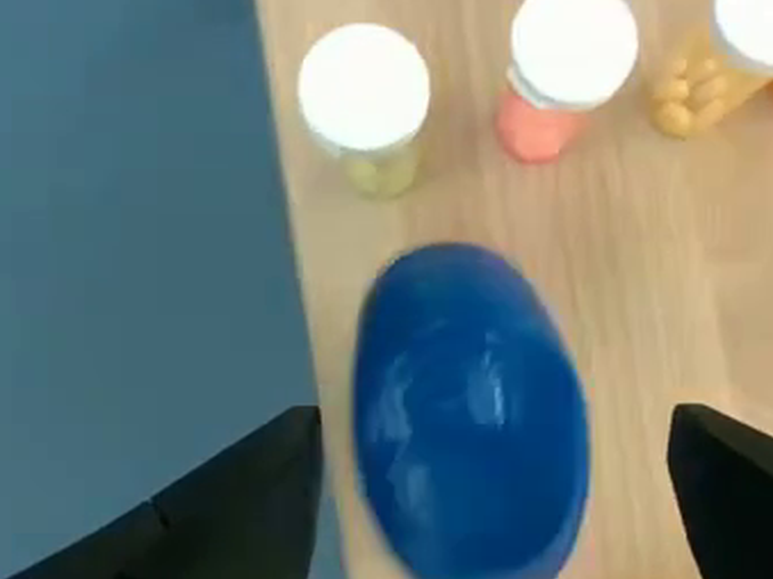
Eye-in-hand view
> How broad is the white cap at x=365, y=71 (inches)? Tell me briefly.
The estimated width of the white cap at x=365, y=71 is 1.0 inches.
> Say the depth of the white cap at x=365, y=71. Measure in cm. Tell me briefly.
From the viewpoint of this photo, the white cap at x=365, y=71 is 15.1 centimetres away.
